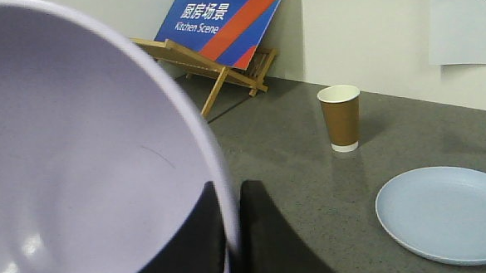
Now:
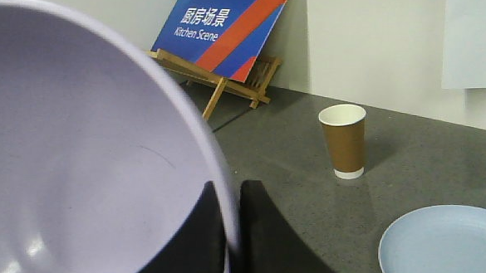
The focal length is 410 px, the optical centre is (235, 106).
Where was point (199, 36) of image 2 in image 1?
[200, 30]
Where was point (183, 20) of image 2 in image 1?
[183, 15]
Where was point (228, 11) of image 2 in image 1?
[227, 5]
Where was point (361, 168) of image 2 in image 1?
[356, 141]
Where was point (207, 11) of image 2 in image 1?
[206, 6]
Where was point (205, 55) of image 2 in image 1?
[207, 46]
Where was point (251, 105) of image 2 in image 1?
[250, 93]
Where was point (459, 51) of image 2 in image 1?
[441, 36]
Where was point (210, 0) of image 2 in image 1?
out of view
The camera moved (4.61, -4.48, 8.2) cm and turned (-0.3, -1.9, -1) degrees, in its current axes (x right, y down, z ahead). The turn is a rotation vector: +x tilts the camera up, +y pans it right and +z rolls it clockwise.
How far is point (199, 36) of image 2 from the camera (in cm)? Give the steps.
In image 1: (200, 30)
Lens distortion: small
With the camera's turn undone = (200, 30) rotated by (0.3, 1.9, 1) degrees = (215, 27)
Parallax in x = 215 - 199 = 16 px
Pixels from centre = 215 - 235 = -20 px
Depth = (focal length × move right - pixels from centre × move ahead) / parallax = (410 × 4.61 - (-20) × 8.2) / 16 = (1890.1 - (-164)) / 16 = 2054.1 / 16 = 128.4 cm
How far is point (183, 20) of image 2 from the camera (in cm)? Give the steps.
In image 1: (183, 15)
Lens distortion: small
With the camera's turn undone = (183, 15) rotated by (0.3, 1.9, 1) degrees = (198, 12)
Parallax in x = 198 - 183 = 15 px
Pixels from centre = 198 - 235 = -37 px
Depth = (focal length × move right - pixels from centre × move ahead) / parallax = (410 × 4.61 - (-37) × 8.2) / 15 = (1890.1 - (-303.4)) / 15 = 2193.5 / 15 = 146.2 cm
